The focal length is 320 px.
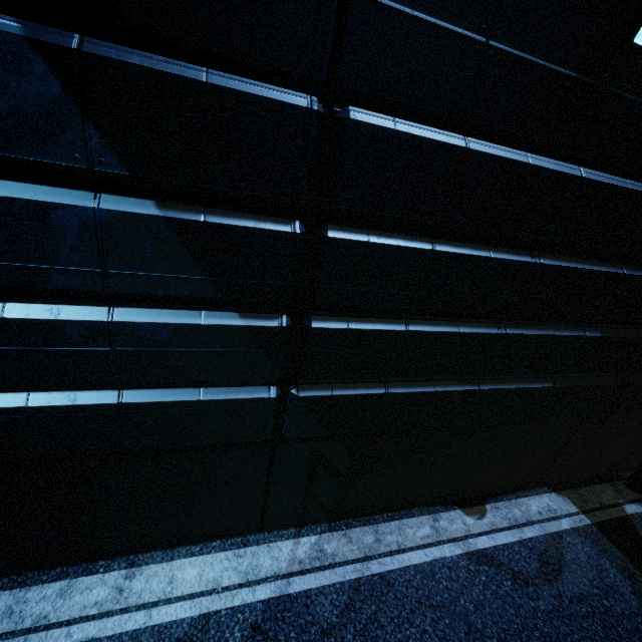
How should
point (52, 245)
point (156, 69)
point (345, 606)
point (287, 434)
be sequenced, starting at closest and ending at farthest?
1. point (156, 69)
2. point (52, 245)
3. point (287, 434)
4. point (345, 606)

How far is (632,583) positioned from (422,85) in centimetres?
844

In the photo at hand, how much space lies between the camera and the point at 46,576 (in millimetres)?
4266

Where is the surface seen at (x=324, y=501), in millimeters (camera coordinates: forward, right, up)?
(5230, 57, -2934)

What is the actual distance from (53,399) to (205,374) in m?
1.38

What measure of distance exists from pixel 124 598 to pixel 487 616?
5096 millimetres

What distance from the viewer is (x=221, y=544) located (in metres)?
4.98

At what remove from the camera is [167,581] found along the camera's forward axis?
444 cm

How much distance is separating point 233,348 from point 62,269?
1.52 meters

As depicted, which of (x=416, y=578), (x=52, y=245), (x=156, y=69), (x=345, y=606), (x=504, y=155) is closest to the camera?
(x=156, y=69)

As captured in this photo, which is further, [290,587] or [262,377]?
[290,587]

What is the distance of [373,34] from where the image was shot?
2.52 m

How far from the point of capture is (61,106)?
209 cm

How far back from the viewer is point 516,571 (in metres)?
5.39

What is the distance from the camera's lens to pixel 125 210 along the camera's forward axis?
96.6 inches

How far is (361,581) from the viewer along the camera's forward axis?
15.9ft

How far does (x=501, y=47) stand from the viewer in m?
2.80

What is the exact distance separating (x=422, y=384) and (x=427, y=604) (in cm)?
336

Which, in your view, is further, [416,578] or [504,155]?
[416,578]

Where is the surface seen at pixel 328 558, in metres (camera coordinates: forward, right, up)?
(5.06, 0.12, -3.74)

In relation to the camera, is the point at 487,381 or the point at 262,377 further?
the point at 487,381

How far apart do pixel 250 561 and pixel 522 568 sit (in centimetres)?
456

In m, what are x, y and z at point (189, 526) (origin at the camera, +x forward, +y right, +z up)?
(4.65, -1.91, -2.97)
